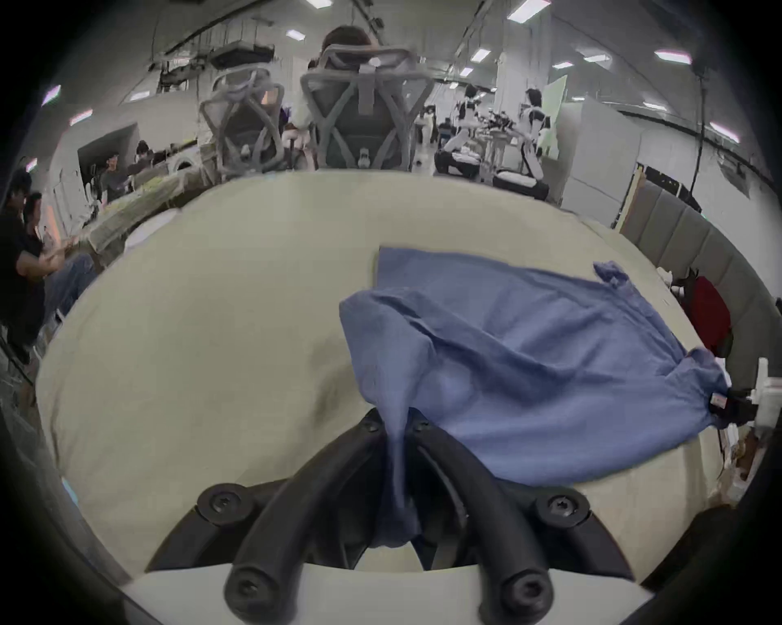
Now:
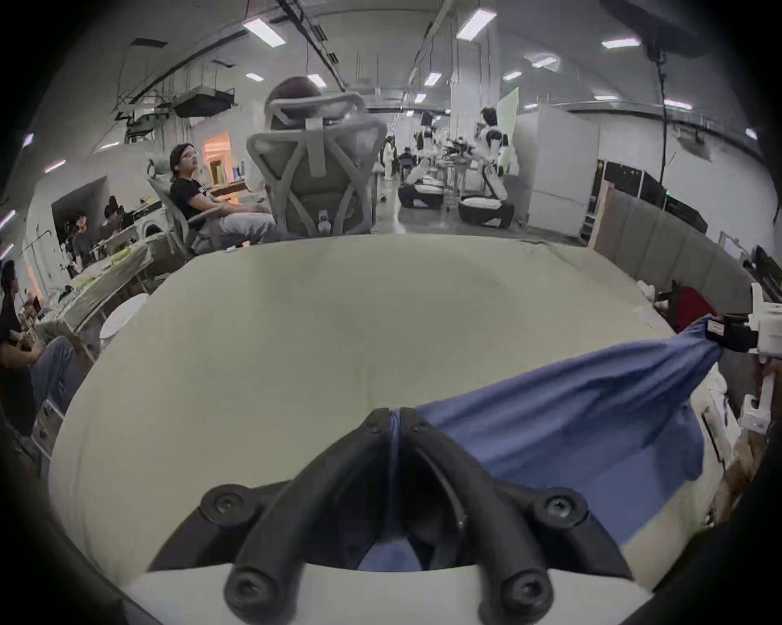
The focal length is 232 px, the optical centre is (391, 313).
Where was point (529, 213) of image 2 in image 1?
[562, 197]
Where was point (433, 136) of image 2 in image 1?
[475, 109]
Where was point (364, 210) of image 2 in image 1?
[403, 156]
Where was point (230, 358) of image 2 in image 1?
[267, 237]
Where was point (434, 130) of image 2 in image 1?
[477, 103]
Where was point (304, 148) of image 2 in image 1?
[355, 88]
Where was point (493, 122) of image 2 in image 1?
[537, 103]
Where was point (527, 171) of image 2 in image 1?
[566, 156]
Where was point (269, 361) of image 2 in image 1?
[306, 239]
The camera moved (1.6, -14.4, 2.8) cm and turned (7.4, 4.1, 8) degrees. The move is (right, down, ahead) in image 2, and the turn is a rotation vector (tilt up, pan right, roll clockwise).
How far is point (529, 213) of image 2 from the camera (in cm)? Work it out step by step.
Same point in image 1: (562, 197)
Lens distortion: too large to triangulate
Estimated depth ≈ 255.9 cm
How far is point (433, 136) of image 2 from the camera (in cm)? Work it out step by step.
Same point in image 1: (475, 109)
Lens distortion: too large to triangulate
Estimated depth ≈ 272.5 cm
